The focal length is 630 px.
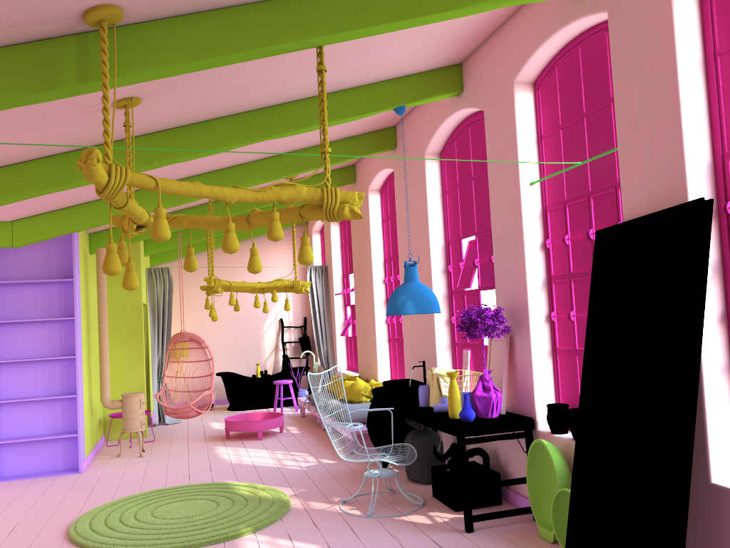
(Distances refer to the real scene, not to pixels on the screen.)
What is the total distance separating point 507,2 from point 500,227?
2.00 m

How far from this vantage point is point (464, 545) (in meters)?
4.60

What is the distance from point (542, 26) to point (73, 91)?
3.39 metres

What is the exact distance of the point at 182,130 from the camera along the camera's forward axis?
5434 mm

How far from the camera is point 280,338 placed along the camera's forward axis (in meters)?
13.8

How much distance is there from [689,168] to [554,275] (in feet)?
5.73

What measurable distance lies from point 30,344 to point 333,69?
5.26 m

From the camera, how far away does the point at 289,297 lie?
13918 mm

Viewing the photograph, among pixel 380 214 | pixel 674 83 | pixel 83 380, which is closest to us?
pixel 674 83

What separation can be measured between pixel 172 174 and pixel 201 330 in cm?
684

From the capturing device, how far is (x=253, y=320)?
13669 millimetres

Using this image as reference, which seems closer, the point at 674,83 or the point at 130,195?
the point at 674,83

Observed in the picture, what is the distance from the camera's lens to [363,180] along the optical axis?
9691 millimetres

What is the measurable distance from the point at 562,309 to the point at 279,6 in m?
3.11

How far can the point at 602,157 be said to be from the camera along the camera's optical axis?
4.54 m

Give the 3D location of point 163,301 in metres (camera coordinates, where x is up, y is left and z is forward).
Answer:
(-0.36, 3.63, 11.40)

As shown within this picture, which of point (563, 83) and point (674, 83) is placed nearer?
point (674, 83)

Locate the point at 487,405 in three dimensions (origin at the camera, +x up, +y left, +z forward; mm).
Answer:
(-1015, -999, 5166)

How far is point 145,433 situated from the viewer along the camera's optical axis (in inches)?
389

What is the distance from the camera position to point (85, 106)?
4359mm

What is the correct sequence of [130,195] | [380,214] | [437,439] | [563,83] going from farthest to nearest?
[380,214] > [437,439] > [563,83] > [130,195]

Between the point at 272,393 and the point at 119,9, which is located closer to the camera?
the point at 119,9

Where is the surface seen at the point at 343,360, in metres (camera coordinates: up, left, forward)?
(-1.49, 0.39, 11.86)
